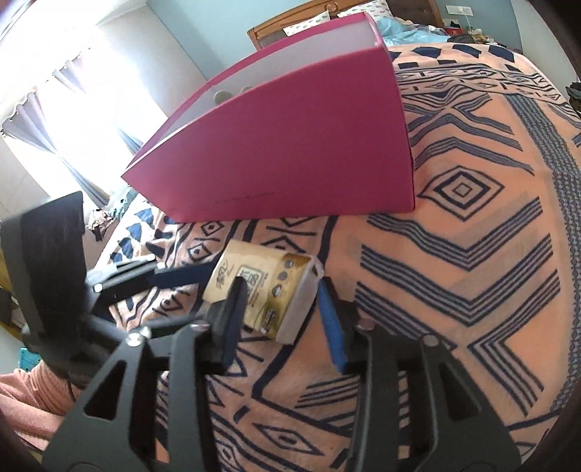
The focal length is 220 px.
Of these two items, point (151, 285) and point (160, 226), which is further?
point (160, 226)

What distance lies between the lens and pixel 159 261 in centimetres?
25.8

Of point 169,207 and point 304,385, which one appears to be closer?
point 304,385

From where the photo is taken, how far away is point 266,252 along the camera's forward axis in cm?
13.6

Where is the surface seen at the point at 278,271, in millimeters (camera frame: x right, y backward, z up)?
(-2, -125, -25)

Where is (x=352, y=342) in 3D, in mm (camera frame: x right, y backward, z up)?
(26, -70, -42)

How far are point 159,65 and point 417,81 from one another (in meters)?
2.827

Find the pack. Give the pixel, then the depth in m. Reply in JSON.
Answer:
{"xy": [261, 287], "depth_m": 0.129}

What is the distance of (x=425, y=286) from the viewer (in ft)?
0.335

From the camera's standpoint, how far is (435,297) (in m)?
0.096

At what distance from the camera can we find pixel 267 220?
7.76 inches

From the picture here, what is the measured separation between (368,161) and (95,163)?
2664 millimetres

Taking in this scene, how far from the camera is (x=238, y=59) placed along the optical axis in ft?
6.562

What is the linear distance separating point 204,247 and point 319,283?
147 millimetres

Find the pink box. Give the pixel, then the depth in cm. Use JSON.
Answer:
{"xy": [291, 153], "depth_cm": 11.9}

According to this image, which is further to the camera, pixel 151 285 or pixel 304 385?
pixel 151 285

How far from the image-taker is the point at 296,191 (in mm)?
149

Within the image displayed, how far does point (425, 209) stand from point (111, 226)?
2.308 m

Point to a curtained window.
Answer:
(73, 109)

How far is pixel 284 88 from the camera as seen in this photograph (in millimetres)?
85
